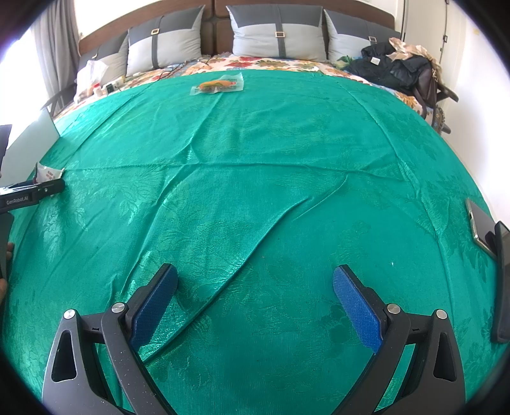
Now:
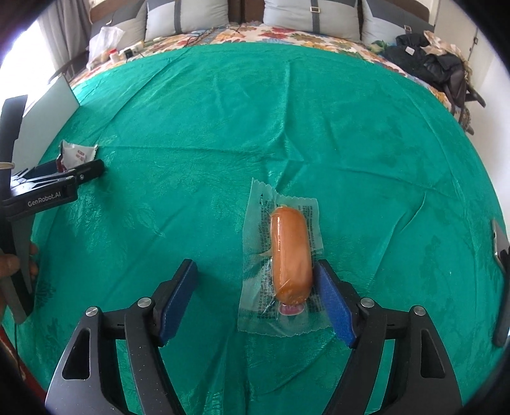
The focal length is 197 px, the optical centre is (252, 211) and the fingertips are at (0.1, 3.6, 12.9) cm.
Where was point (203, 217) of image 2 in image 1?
[112, 216]
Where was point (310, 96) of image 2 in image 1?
[231, 111]
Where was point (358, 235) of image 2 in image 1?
[235, 221]
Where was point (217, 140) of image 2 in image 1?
[138, 159]
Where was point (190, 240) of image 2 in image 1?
[100, 233]
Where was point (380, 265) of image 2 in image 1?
[256, 251]
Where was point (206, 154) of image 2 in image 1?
[128, 170]
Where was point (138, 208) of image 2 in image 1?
[77, 212]
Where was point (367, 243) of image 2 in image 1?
[244, 229]
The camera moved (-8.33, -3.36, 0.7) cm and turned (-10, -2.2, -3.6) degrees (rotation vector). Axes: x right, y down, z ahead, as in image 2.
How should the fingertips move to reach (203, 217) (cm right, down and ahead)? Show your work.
In image 1: (112, 216)
Lens distortion: too large to triangulate
Depth ≈ 13.7 cm
Right of the camera = (x − centre x) × depth / focal length = (203 − 252) × 13.7 / 197 = -3.4 cm
Down from the camera = (y − centre y) × depth / focal length = (217 − 211) × 13.7 / 197 = 0.4 cm
From the fingertips = (right, down, depth) − fingertips = (-3.4, 0.4, 13.7) − (0.1, 3.6, 12.9) = (-3.5, -3.2, 0.8) cm
Between the fingers? no
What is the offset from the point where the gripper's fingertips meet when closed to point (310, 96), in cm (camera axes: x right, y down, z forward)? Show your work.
In image 1: (231, 111)
Lens distortion: too large to triangulate
Depth ≈ 20.9 cm
Right of the camera ≈ 7.2 cm
Down from the camera ≈ -14.4 cm
From the fingertips = (right, down, depth) − fingertips = (7.2, -14.4, 20.9) − (0.1, 3.6, 12.9) = (7.1, -18.0, 8.0) cm
Between the fingers? no
